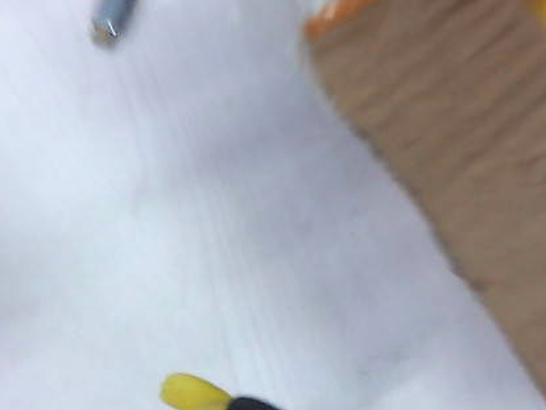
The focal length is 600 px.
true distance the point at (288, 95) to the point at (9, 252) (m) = 0.134
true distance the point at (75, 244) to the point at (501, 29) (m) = 0.176
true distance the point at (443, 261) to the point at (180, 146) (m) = 0.130
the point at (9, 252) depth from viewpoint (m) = 0.238
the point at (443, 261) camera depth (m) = 0.274
